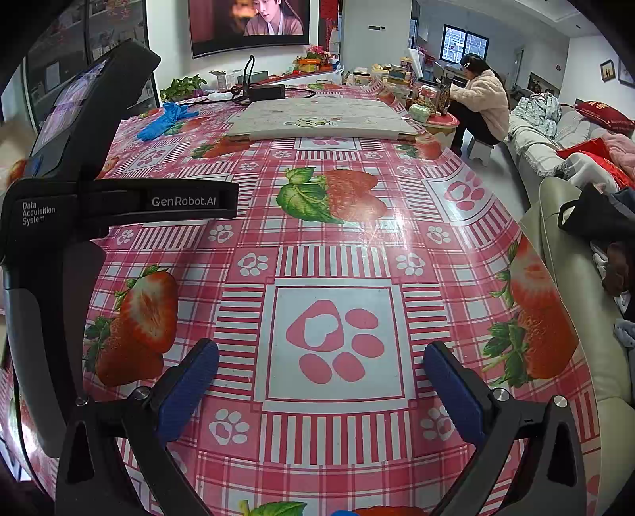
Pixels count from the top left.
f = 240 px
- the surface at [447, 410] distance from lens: 7.6 cm
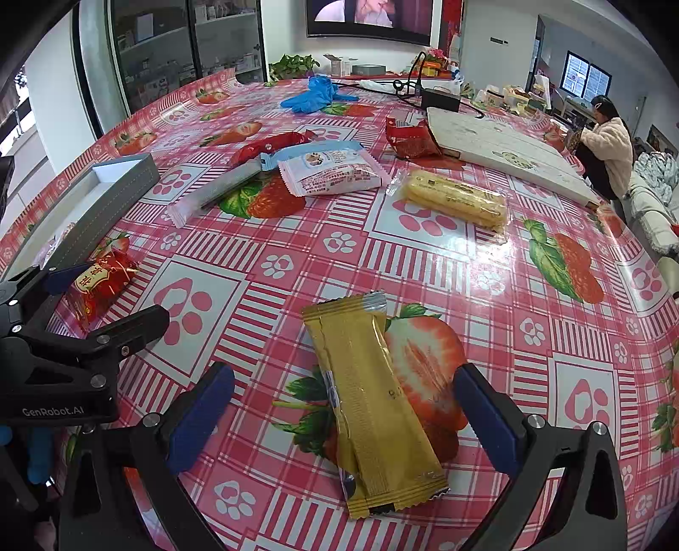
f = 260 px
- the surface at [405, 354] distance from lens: 11.7 cm
